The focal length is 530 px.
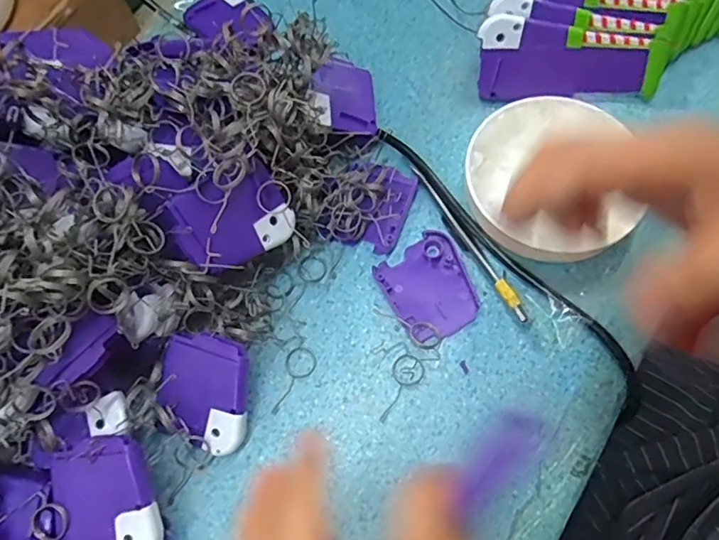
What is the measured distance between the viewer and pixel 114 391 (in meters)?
0.290

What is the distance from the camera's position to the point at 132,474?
0.261 m

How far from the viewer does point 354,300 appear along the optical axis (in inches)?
12.98

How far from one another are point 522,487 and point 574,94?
0.254 m

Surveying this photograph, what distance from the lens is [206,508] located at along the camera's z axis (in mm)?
292

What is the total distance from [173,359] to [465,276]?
17.6cm

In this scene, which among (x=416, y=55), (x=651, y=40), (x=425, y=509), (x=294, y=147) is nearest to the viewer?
(x=425, y=509)

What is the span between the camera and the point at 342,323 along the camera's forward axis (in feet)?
1.066

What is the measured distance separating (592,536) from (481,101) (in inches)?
13.38

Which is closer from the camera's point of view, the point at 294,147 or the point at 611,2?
the point at 294,147

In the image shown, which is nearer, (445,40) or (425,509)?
(425,509)

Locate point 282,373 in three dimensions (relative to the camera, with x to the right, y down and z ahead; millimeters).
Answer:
(-46, 61, 316)

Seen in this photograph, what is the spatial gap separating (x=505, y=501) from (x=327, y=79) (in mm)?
277

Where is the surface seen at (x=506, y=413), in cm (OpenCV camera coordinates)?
(8.3, 8.1, 29.9)

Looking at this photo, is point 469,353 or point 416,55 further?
point 416,55

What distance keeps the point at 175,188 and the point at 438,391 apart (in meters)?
0.182

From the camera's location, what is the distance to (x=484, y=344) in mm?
313

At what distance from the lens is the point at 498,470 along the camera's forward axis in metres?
0.289

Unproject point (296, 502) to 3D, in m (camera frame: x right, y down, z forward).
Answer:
(-0.021, 0.076, 0.174)

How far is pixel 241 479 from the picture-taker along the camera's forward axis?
0.297 meters

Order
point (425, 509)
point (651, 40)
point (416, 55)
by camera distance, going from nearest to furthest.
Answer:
point (425, 509) → point (651, 40) → point (416, 55)

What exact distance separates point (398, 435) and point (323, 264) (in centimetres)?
11.4

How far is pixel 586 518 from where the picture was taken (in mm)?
419
